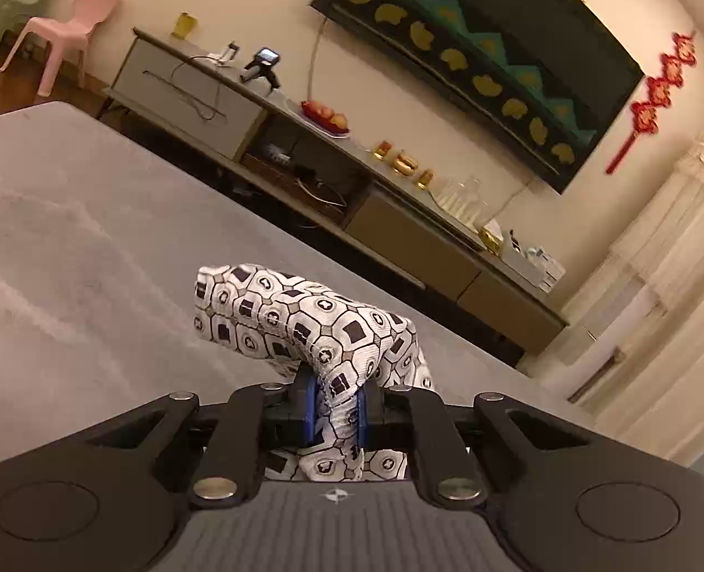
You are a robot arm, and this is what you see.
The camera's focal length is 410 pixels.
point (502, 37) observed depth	1.40 m
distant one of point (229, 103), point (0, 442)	Point (229, 103)
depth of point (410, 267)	1.62 m
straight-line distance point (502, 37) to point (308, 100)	0.86 m
